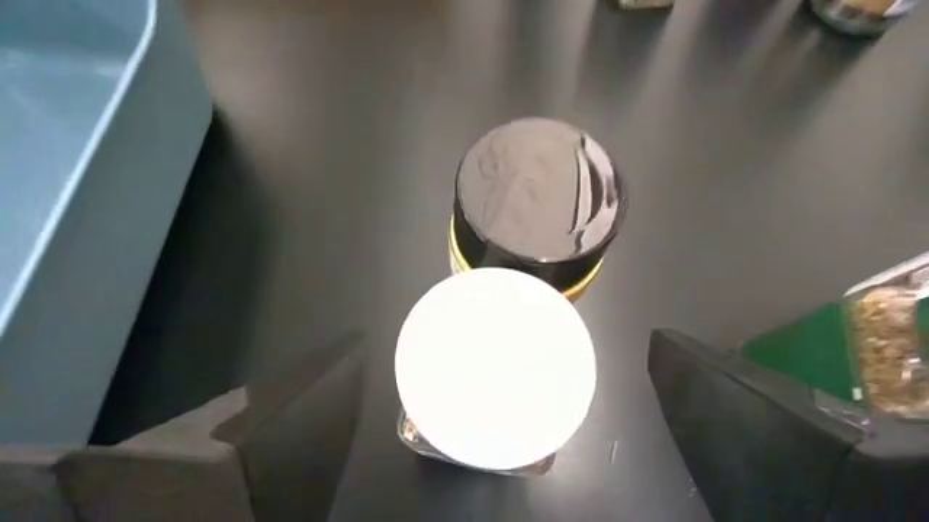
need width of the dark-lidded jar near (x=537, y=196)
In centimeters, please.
It measures about 4.2 cm.

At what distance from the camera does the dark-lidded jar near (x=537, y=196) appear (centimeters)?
It's about 11.5 cm away.

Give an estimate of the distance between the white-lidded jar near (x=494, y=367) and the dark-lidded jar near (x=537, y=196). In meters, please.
The distance is about 0.043 m.

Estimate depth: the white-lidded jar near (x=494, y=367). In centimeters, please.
Somewhere near 10.1 cm.

